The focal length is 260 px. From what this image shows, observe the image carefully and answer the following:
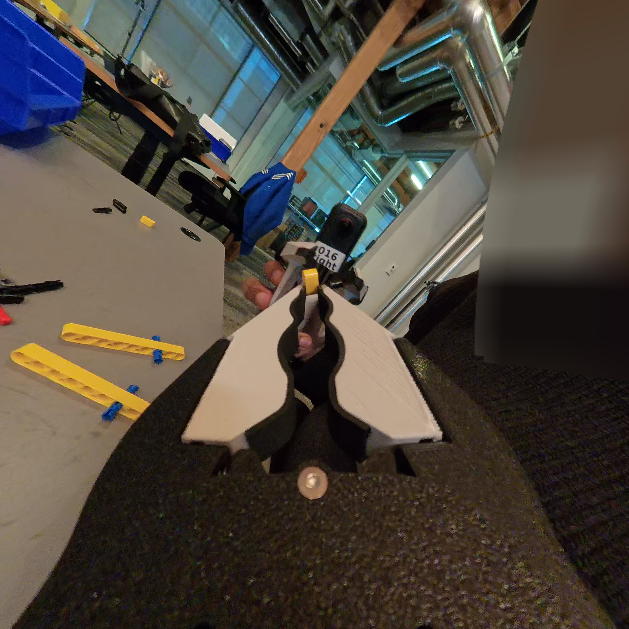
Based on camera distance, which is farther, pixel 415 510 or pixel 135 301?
pixel 135 301

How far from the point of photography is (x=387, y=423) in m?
0.067

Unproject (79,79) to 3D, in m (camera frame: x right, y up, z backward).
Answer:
(-0.333, 0.333, -0.374)

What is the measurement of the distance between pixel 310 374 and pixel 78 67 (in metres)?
0.547

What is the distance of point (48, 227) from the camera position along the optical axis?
0.218 meters

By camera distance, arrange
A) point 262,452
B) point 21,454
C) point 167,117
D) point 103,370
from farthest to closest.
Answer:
point 167,117 > point 103,370 > point 21,454 > point 262,452

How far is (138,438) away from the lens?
6.3cm

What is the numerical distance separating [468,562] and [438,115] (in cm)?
422.9

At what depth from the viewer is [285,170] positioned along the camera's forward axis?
6.946 feet

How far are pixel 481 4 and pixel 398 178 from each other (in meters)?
2.531

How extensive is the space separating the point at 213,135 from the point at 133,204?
2215 millimetres

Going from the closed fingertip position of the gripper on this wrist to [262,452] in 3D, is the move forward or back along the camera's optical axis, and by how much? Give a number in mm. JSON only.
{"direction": "back", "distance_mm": 82}

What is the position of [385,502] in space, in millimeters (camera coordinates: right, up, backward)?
(13, -35, -49)

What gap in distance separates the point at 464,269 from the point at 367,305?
1.118 meters

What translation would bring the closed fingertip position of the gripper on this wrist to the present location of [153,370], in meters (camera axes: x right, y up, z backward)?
(-0.109, -0.052, -0.026)

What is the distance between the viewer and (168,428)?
0.066 meters

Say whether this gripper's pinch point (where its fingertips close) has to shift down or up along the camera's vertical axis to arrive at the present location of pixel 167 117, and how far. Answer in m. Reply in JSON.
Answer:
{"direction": "up", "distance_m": 0.897}

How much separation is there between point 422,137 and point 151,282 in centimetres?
412.8

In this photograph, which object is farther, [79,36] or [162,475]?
[79,36]

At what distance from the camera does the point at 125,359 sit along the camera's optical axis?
17.0cm

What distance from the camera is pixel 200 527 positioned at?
0.150ft

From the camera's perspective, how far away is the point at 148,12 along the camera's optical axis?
4.684 meters

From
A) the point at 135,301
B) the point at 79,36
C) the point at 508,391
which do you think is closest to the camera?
the point at 508,391

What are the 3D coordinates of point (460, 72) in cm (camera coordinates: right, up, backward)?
(114.6, 190.7, -207.8)

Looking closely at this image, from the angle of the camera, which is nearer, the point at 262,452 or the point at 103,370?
the point at 262,452

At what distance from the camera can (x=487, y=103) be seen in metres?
2.223

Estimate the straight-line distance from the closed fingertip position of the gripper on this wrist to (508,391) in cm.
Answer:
15.9
